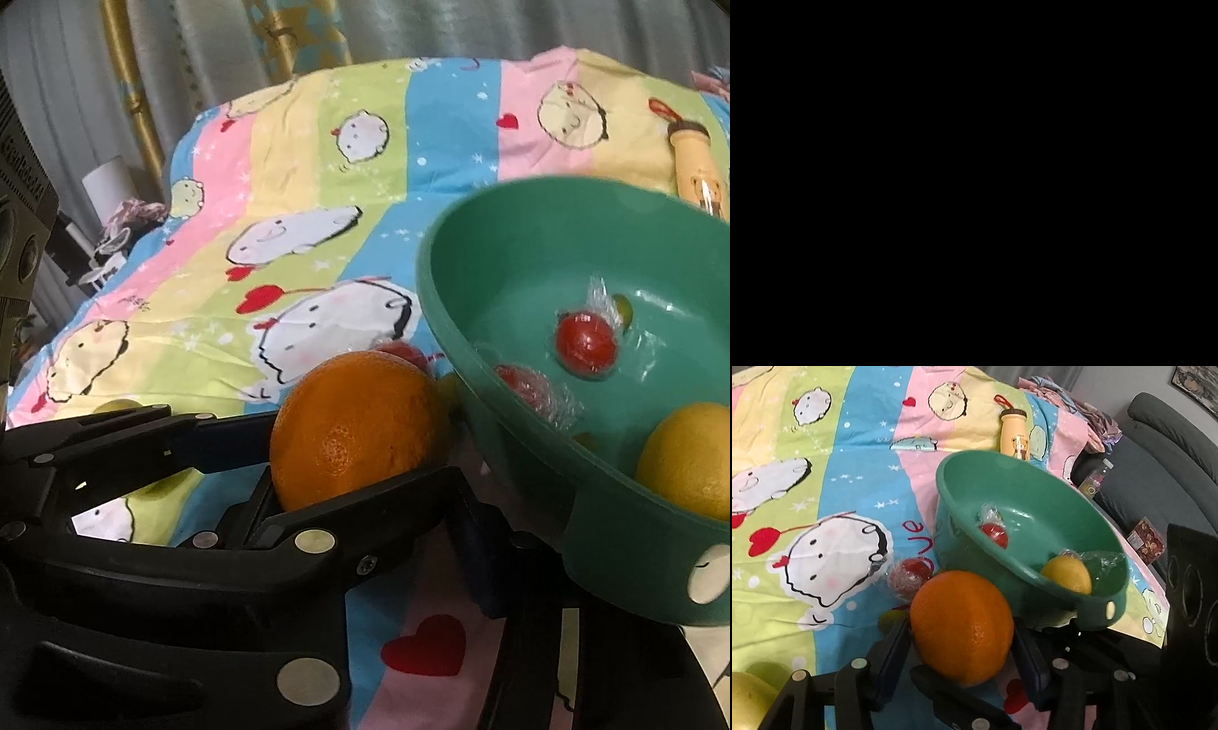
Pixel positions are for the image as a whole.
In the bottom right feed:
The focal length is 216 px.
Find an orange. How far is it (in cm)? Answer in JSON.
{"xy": [962, 626], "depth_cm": 9.2}
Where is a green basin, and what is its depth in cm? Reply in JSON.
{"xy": [1032, 580], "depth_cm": 11.3}
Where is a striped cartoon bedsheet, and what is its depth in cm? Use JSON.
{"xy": [822, 479], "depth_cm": 22.9}
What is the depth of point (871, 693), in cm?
6.4
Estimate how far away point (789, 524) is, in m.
0.167
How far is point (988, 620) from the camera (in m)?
0.095
